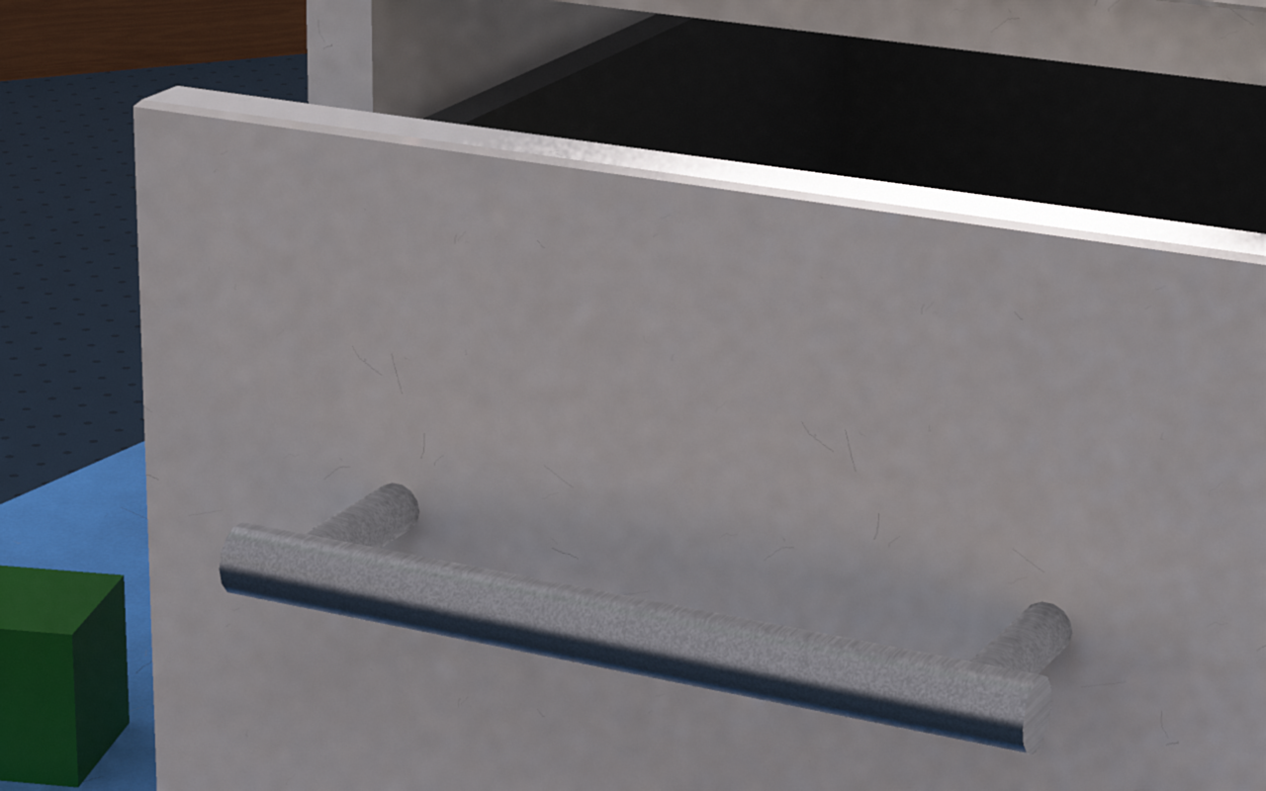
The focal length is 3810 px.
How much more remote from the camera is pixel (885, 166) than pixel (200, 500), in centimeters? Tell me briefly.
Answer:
Just about 21.5 cm.
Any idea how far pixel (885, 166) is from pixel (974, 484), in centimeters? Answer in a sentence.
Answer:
My estimate is 28.5 cm.
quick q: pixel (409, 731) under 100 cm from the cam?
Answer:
yes
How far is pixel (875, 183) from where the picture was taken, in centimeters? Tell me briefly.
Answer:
Close to 54.9 cm.
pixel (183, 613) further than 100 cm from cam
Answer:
no
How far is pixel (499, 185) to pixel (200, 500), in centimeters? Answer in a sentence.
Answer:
They're about 8.0 cm apart.
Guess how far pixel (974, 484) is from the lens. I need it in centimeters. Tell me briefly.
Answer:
54.4 cm, roughly.
